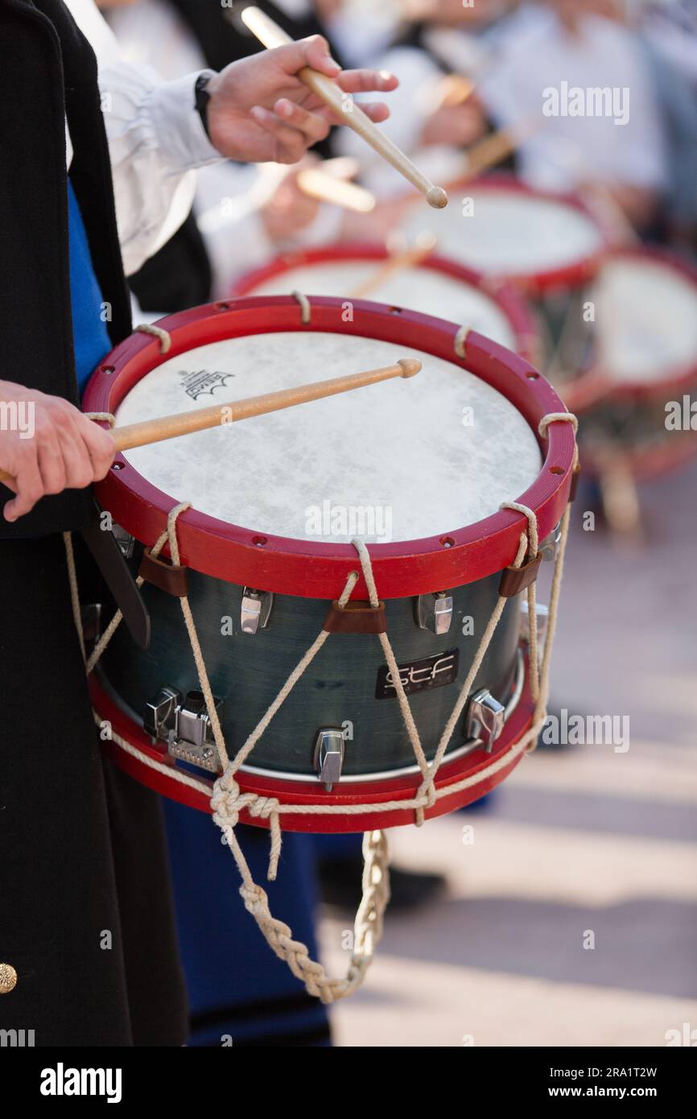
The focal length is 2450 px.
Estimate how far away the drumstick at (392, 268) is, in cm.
457.0
